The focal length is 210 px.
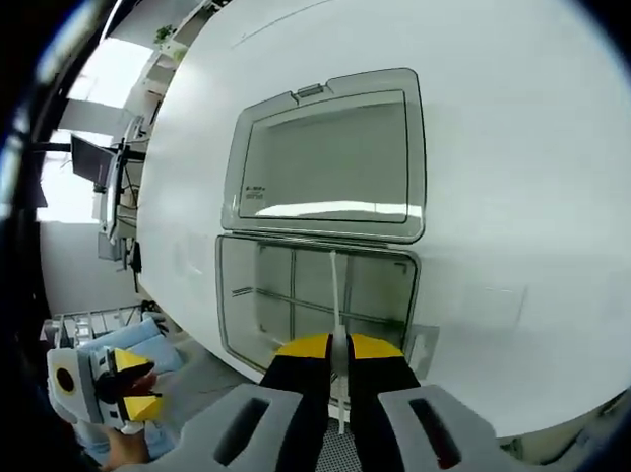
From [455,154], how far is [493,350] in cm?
15.3

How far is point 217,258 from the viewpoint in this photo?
0.180 meters

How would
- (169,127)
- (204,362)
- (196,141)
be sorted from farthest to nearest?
(169,127) > (196,141) > (204,362)

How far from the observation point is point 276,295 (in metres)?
0.201

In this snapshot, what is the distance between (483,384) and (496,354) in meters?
0.031

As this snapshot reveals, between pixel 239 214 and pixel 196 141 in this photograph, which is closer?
pixel 239 214

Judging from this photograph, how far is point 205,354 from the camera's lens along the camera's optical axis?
286mm

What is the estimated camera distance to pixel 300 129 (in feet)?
0.527

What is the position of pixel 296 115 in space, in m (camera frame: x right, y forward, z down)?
(-0.018, 0.161, -0.102)

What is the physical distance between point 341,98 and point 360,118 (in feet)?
0.073

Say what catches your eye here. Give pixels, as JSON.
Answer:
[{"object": "white table", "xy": [518, 143]}, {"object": "clear plastic organiser box", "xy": [315, 300]}, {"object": "thin white divider", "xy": [336, 307]}]

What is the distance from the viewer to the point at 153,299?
1.428 feet

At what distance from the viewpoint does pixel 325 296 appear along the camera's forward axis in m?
0.174

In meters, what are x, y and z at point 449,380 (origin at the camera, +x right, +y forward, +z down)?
(0.106, 0.118, 0.118)

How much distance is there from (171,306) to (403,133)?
0.485m

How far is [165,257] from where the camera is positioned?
0.365m

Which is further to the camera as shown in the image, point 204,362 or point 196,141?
point 196,141

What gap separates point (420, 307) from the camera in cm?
13.6
